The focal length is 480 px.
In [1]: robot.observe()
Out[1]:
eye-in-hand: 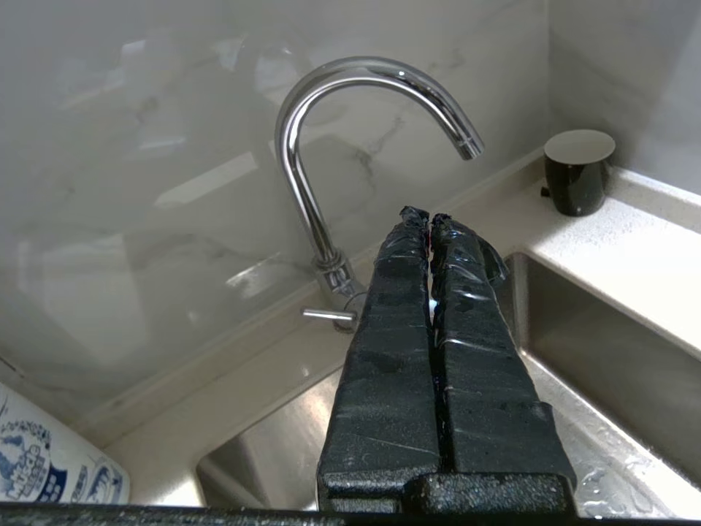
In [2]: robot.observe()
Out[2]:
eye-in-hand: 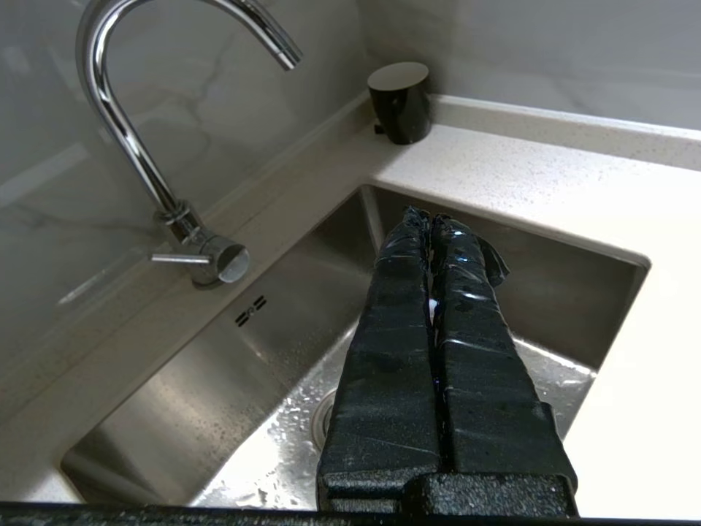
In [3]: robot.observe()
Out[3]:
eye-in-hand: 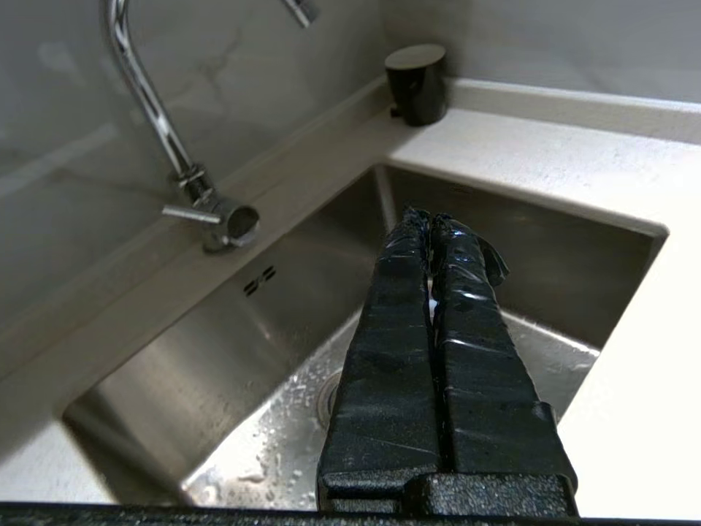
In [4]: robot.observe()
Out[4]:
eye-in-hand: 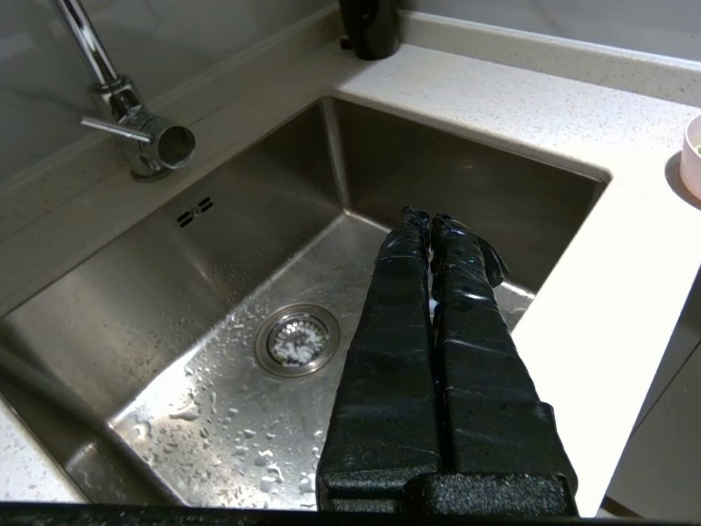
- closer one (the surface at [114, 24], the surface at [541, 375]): the surface at [541, 375]
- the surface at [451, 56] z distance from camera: 67.6 centimeters
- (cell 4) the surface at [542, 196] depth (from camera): 54.0 centimeters
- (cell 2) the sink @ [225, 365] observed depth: 60.4 centimeters
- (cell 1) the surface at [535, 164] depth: 73.0 centimeters
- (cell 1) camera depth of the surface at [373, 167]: 60.8 centimeters
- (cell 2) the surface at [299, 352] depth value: 70.0 centimeters
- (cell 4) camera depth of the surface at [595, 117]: 53.3 centimeters
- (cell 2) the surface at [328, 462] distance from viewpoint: 6.9 centimeters
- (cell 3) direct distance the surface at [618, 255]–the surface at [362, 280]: 36.9 centimeters
